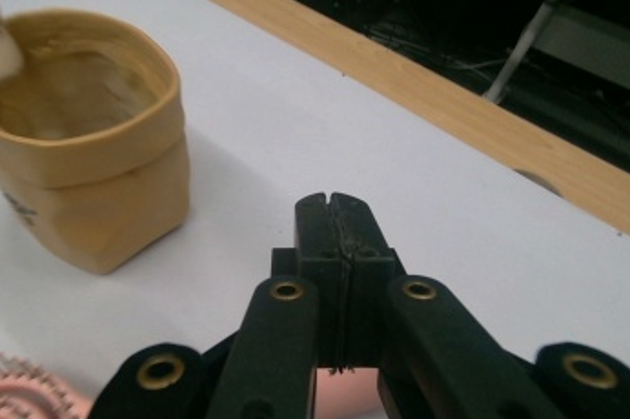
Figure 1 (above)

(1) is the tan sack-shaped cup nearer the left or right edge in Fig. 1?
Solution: left
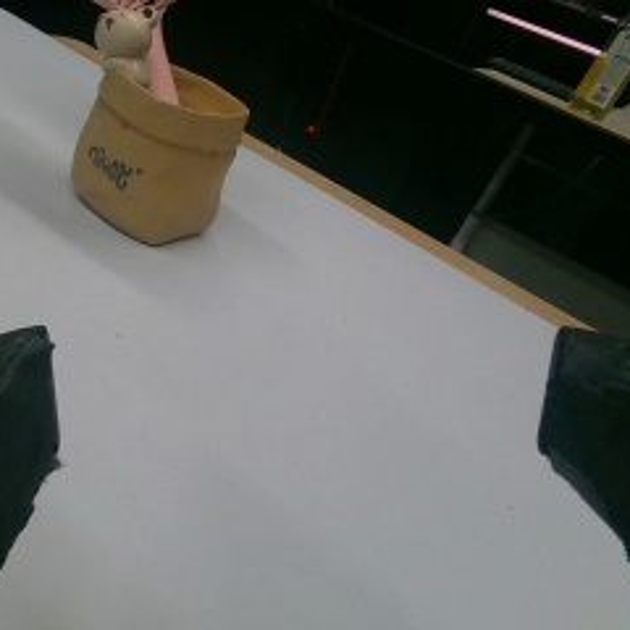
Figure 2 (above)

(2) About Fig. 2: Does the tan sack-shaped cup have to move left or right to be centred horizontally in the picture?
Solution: right
